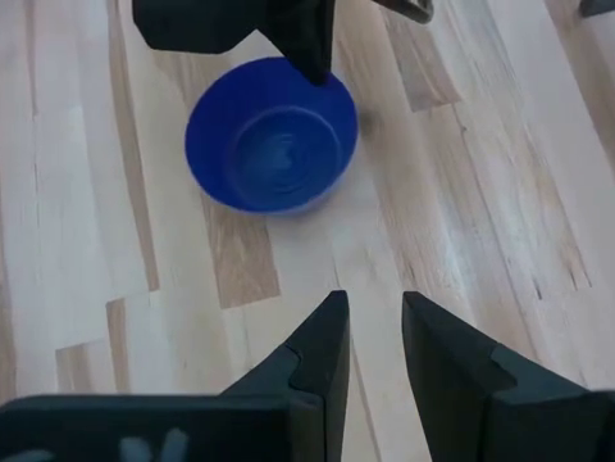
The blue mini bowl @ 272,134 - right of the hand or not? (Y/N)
N

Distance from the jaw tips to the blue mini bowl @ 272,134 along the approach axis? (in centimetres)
about 23.0 centimetres

